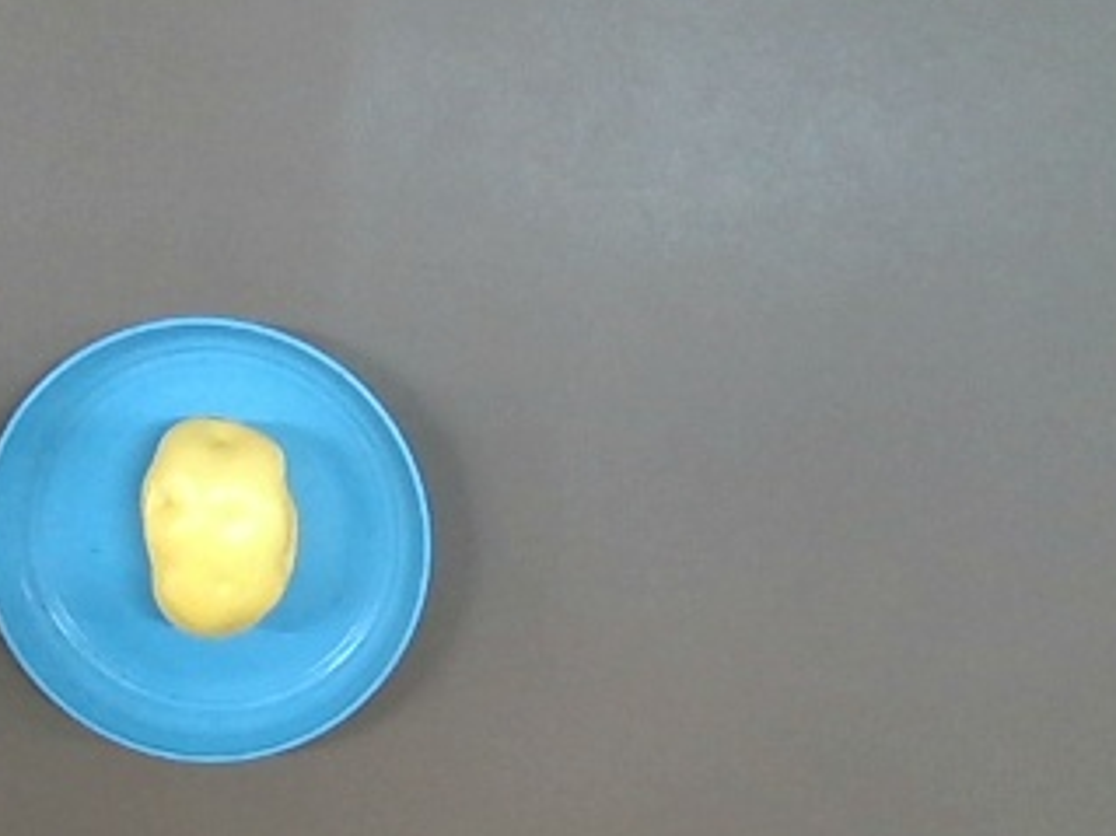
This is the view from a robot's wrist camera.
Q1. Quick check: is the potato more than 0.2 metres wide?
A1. No

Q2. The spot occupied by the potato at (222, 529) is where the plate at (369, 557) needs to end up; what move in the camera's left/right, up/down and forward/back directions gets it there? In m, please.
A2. Left 0.059 metres, then up 0.015 metres, then back 0.047 metres

